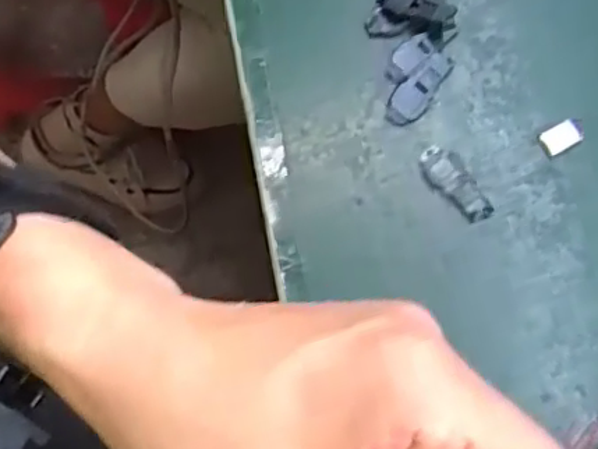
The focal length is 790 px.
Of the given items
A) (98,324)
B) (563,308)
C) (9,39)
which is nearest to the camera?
(98,324)

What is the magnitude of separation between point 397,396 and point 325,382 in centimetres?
1.7

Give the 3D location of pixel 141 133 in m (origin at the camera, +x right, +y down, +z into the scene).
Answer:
(-0.179, -0.104, 0.890)

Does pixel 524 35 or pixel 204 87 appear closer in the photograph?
pixel 524 35

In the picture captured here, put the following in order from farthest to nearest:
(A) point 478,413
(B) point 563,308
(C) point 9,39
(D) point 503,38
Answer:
1. (C) point 9,39
2. (D) point 503,38
3. (B) point 563,308
4. (A) point 478,413

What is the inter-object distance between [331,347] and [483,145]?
0.651 ft

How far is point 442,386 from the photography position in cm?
18.2

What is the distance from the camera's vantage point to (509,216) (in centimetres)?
35.1

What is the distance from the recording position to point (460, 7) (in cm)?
37.5

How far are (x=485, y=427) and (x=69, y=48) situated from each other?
1.066m

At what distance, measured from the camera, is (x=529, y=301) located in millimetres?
341

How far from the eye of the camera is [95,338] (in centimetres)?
20.7

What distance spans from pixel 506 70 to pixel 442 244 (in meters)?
0.091

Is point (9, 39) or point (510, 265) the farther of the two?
point (9, 39)

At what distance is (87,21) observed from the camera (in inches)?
43.48

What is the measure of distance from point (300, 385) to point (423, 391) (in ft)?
0.093

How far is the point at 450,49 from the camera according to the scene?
1.218 ft

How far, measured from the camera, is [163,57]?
81.3 centimetres

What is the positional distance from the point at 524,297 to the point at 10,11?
1014 mm

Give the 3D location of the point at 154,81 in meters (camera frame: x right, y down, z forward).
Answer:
(-0.154, -0.152, 0.833)

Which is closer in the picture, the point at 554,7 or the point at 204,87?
the point at 554,7

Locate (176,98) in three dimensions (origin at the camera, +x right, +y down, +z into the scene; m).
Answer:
(-0.132, -0.136, 0.846)

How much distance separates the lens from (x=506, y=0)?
0.383 meters
